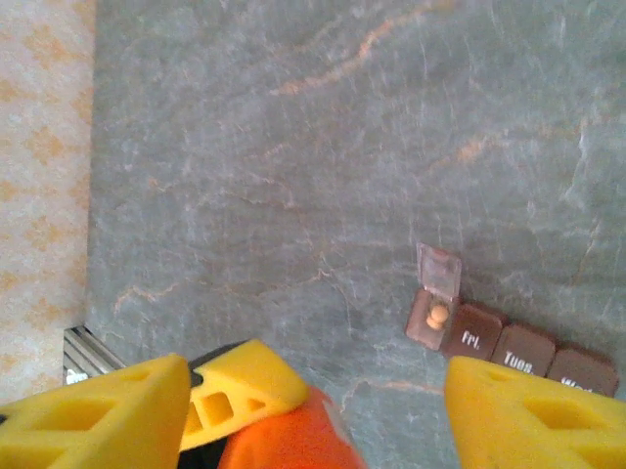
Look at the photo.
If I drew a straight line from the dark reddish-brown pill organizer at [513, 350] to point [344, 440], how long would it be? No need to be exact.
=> Approx. 14 centimeters.
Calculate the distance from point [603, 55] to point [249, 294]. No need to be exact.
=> Approx. 33 centimeters.
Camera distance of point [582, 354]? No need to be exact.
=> Approx. 20 centimeters.
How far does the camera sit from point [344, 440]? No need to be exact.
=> Approx. 12 centimeters.
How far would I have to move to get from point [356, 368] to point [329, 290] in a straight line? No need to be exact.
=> Approx. 7 centimeters.
